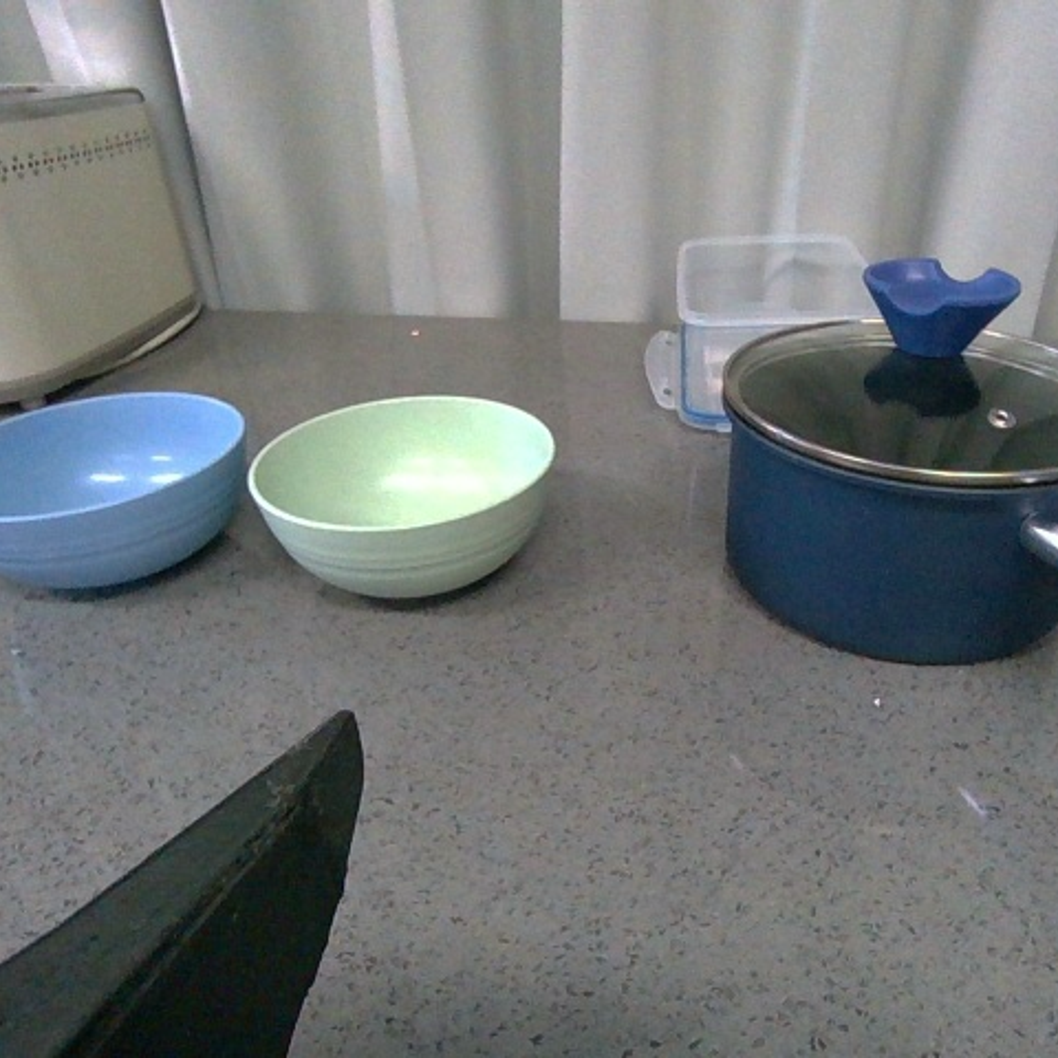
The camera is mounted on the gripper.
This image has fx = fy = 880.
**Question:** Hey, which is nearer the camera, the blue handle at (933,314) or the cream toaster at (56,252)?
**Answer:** That's the blue handle.

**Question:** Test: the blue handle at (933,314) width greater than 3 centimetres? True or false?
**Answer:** true

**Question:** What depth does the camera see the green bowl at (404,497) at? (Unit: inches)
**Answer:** 17.4 inches, roughly.

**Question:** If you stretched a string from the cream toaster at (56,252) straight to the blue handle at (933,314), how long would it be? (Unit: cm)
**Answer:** It comes to 55.9 centimetres.

